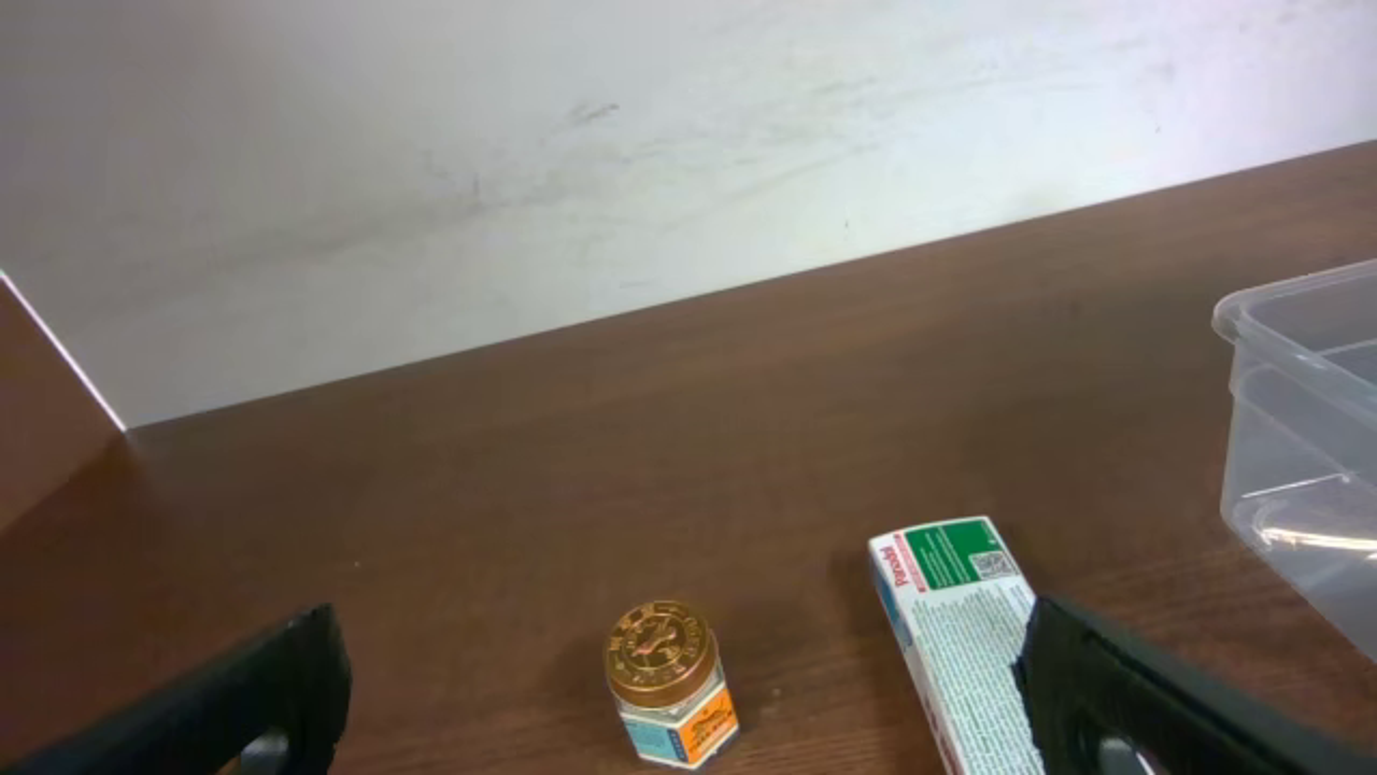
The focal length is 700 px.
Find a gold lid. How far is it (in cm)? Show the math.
Position in the image: (661, 644)
Edge pixels: (605, 654), (715, 654)
Size in pixels = 715 - 605 = 110 px
Real size ~ 3.9 cm
Depth = focal length * real size / size in pixels = 700 * 3.9 / 110 = 24.8 cm
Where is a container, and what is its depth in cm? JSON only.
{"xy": [1298, 323], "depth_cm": 25.8}
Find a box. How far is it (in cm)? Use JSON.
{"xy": [949, 580], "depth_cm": 26.7}
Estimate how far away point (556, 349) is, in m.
0.608
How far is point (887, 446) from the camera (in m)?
0.392
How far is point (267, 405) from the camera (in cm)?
64.3
